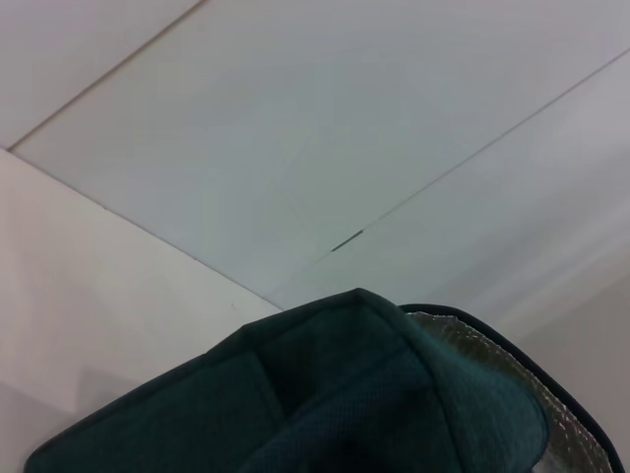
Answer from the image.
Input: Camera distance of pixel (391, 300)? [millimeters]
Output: 919 mm.
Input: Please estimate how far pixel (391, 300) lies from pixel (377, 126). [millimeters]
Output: 428 mm.
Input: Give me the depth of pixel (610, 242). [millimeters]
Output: 1191 mm.
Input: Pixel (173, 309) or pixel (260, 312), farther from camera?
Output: Pixel (260, 312).
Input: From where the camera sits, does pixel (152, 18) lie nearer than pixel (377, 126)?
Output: Yep.
